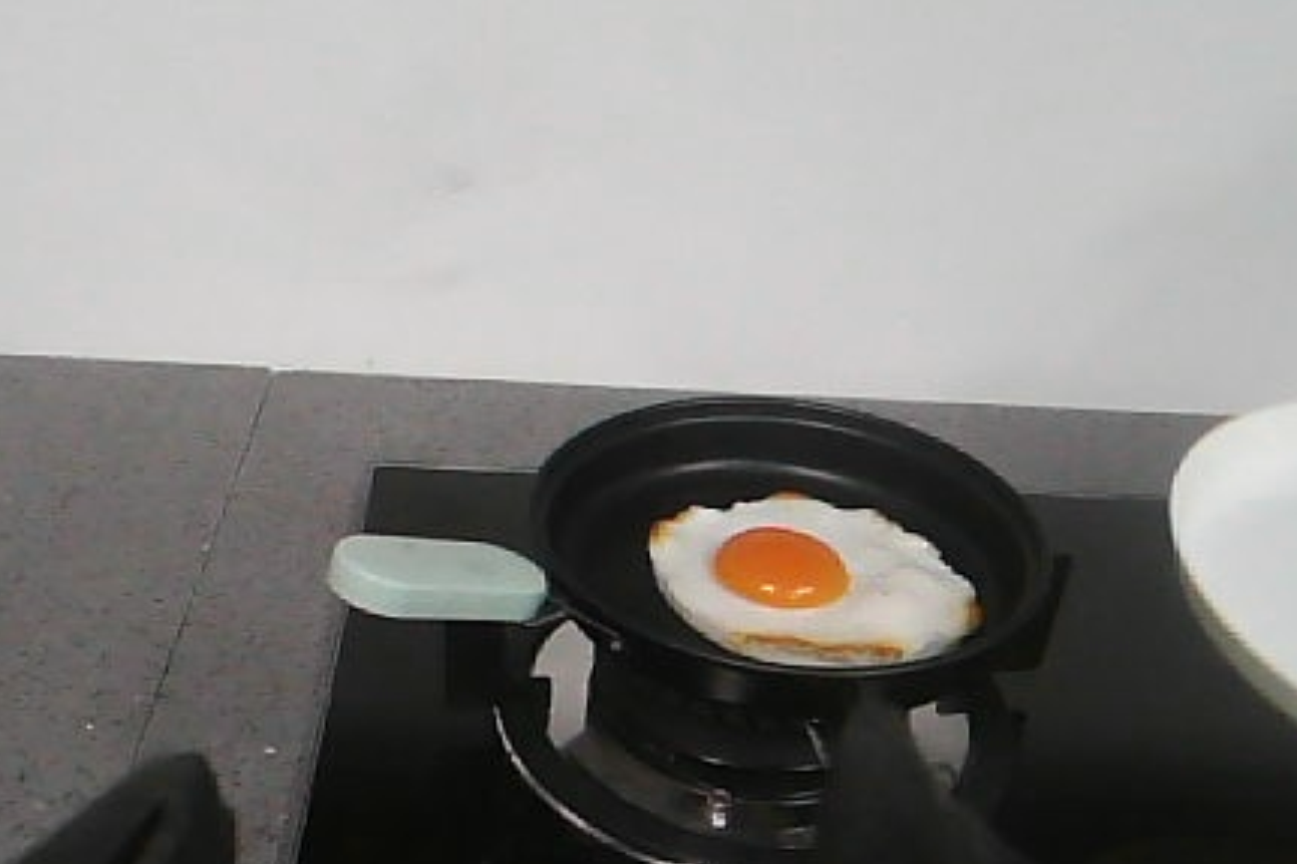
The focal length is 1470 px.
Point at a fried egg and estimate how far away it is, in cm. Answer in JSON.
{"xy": [789, 579], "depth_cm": 46.4}
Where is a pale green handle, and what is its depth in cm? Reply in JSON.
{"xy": [410, 579], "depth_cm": 38.9}
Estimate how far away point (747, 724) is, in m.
0.46
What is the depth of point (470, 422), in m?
0.72
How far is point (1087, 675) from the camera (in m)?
0.56
